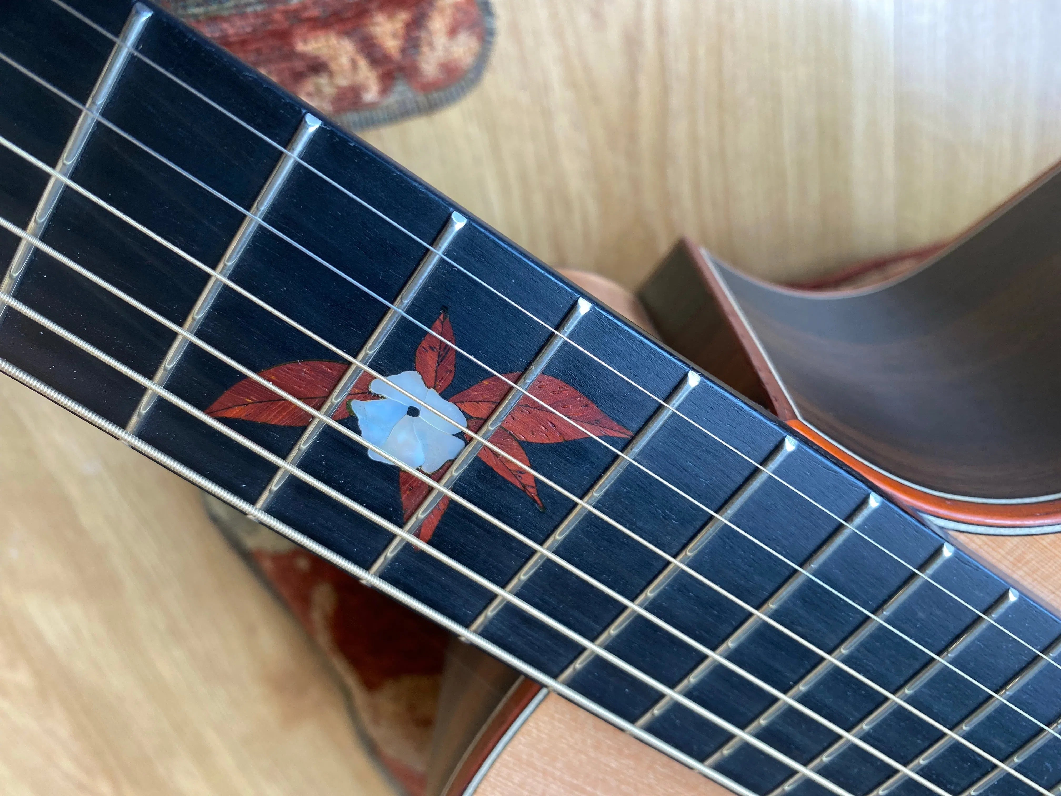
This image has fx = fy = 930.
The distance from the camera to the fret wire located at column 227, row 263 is 0.13 m.
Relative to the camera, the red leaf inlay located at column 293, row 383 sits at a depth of 0.14 m.
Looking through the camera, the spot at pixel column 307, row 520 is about 0.15 m away.
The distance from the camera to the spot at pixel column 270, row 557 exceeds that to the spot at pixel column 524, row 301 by 0.06 m.
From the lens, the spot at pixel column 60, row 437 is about 0.18 m away.
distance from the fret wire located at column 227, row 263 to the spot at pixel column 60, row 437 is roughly 0.07 m
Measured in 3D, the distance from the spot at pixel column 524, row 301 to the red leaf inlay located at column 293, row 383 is 0.04 m.
